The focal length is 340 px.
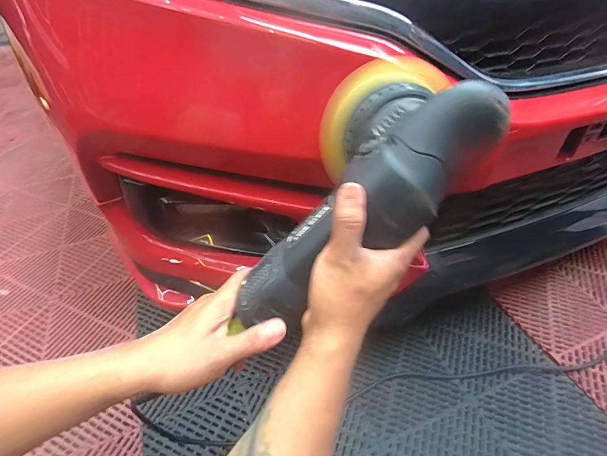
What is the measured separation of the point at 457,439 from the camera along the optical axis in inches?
24.00

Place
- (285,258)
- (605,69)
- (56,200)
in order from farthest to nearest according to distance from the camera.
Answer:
(56,200), (605,69), (285,258)

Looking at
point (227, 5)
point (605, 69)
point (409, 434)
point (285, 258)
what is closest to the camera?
point (285, 258)

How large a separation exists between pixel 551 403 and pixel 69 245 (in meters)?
1.264

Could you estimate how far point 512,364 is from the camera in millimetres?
698

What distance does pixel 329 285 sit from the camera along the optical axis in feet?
0.912

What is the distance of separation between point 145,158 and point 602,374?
36.49 inches

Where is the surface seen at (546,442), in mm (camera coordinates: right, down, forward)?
(429, 378, 603)

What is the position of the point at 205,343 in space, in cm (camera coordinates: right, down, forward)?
(-8.4, 10.0, 29.4)

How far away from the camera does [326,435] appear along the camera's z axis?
0.869ft

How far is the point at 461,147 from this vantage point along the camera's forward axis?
0.943ft

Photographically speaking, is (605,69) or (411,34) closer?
(411,34)

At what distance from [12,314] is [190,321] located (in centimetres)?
83.4

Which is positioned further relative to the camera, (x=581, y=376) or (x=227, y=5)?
(x=581, y=376)

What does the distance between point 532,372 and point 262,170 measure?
0.676 metres

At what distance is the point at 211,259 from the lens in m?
0.577

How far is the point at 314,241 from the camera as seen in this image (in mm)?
304

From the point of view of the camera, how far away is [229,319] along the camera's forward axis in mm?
330

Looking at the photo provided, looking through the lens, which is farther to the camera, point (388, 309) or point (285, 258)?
point (388, 309)

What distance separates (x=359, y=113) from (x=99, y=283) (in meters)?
0.864

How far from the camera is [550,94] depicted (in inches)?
17.06

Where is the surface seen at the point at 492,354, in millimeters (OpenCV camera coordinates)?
(397, 266, 718)

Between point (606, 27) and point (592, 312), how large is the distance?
63.1 cm
